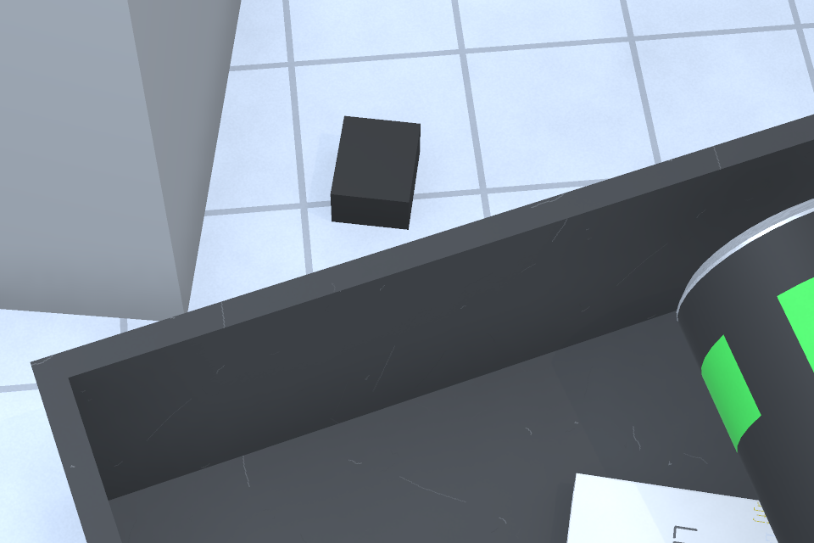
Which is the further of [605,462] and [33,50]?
[605,462]

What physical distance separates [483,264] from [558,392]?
0.067 m

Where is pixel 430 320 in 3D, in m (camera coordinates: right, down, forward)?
(0.006, 0.013, 0.507)

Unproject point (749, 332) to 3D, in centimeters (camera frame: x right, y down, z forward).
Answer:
(8.7, 1.5, 46.6)

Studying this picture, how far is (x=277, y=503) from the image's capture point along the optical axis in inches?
20.57

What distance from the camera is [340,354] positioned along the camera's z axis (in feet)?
1.651

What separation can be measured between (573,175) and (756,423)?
146 mm

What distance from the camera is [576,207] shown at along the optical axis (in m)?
0.491

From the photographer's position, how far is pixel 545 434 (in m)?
0.535

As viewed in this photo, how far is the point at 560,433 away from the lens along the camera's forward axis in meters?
0.535

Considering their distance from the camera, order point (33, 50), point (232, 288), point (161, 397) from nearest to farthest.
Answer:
1. point (33, 50)
2. point (161, 397)
3. point (232, 288)

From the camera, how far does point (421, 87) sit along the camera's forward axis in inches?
23.91

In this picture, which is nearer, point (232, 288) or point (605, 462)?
point (605, 462)

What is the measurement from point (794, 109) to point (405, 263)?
0.185 meters

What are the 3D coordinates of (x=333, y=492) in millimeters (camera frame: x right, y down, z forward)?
(-21, 63, 524)

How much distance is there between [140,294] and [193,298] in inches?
0.85

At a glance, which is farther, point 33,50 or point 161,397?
point 161,397

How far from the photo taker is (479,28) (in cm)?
62.1

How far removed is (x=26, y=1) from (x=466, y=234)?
0.424ft

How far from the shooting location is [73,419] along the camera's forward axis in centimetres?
45.5

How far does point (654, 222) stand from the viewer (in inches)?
20.02

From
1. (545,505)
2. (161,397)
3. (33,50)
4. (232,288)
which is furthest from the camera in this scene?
(232,288)

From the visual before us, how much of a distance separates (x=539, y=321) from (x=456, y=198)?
0.225ft
